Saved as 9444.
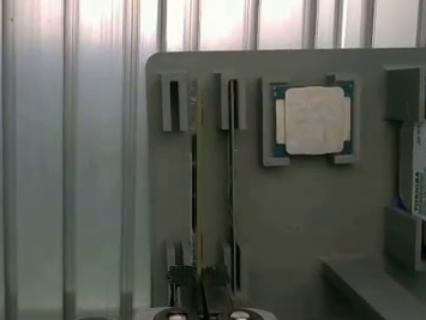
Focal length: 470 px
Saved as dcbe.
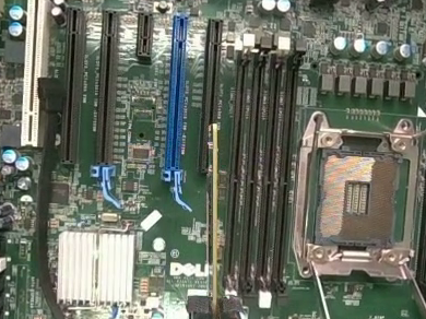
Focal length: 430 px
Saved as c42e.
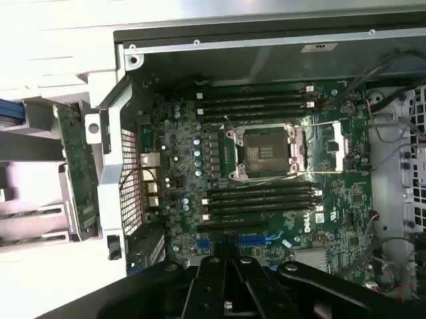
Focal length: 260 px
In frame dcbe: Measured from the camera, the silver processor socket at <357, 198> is 27.1 centimetres away.
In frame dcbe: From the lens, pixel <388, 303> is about 27.6 centimetres away.
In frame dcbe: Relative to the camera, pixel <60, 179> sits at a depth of 25.4 centimetres.
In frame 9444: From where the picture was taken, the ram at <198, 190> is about 31.4 centimetres away.
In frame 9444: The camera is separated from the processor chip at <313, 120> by 30.7 centimetres.
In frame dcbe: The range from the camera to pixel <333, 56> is 27.0 centimetres.
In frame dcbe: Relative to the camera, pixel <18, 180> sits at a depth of 24.9 centimetres.
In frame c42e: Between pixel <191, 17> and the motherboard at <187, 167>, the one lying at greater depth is the motherboard at <187, 167>.
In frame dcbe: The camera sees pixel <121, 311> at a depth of 25.8 centimetres.
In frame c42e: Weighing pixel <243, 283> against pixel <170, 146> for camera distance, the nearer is pixel <243, 283>.
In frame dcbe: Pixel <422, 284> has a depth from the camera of 27.0 centimetres.
